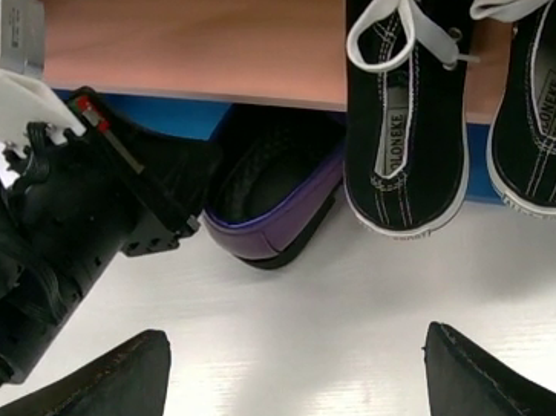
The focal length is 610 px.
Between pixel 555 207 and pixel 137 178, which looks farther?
pixel 137 178

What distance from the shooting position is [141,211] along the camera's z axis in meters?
0.35

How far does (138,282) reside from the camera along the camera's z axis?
537 millimetres

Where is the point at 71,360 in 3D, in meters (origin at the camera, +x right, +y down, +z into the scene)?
(-0.180, 0.133, 0.530)

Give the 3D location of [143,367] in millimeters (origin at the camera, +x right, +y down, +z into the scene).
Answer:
(-28, 34, 126)

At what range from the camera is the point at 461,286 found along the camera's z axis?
0.45m

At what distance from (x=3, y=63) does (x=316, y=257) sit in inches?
10.87

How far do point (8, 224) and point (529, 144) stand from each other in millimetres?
222

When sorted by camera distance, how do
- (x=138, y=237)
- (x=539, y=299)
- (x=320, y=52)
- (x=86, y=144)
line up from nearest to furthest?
(x=86, y=144) → (x=138, y=237) → (x=320, y=52) → (x=539, y=299)

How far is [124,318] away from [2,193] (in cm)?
29.0

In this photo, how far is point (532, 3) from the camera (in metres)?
0.26

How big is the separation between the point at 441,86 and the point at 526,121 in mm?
55

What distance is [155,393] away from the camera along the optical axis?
13.6 centimetres

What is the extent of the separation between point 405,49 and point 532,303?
9.45 inches

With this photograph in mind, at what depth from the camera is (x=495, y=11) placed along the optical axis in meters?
0.26

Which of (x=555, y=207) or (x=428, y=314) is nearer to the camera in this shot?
(x=555, y=207)

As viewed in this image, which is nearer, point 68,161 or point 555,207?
point 555,207

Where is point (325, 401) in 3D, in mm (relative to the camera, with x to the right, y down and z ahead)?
(36, 147, 448)

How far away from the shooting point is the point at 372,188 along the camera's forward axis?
29.0cm

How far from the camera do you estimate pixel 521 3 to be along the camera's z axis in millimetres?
260

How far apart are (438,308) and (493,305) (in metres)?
0.04

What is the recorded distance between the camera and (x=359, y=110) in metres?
0.31

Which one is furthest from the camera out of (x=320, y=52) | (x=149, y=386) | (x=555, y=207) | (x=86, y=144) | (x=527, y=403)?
(x=320, y=52)
